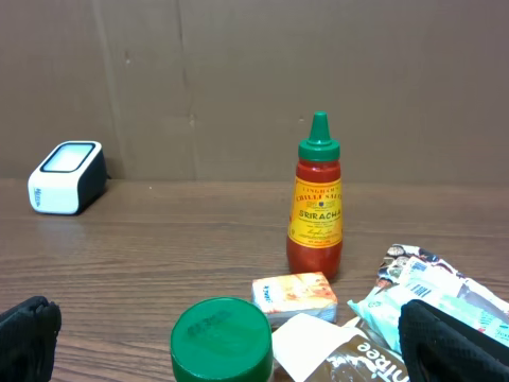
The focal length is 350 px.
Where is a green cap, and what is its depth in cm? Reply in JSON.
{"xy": [221, 337], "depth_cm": 21.6}
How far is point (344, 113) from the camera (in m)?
0.563
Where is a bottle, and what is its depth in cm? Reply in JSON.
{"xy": [315, 224], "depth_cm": 35.5}
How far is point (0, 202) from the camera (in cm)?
61.3
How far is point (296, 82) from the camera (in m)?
0.555
